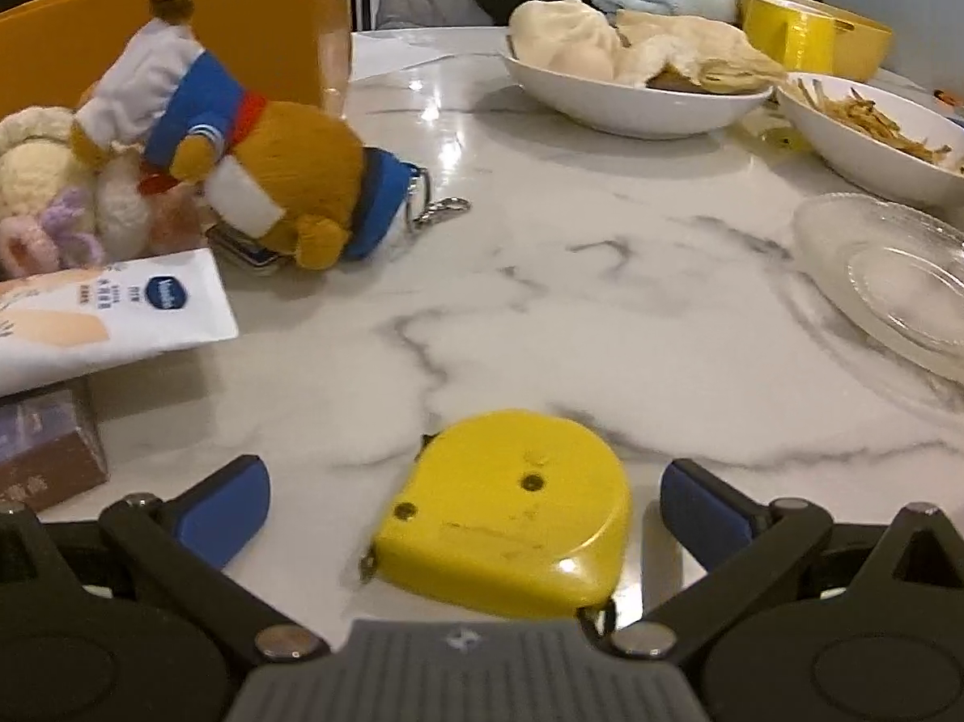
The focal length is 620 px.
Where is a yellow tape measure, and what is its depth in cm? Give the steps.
Pixel: (511, 521)
Endpoints: (401, 489), (628, 539)
Apparent size = √((628 - 401)² + (539 - 489)²) = 232 px
Real size ≈ 5.0 cm
Depth = focal length · real size / apparent size = 620 · 5.0 / 232 = 13.4 cm
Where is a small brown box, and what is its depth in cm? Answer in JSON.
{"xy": [13, 465], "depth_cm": 12.4}
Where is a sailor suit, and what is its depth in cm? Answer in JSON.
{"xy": [194, 104], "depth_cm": 17.9}
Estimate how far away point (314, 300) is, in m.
0.215
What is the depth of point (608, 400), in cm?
17.7
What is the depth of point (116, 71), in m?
0.174
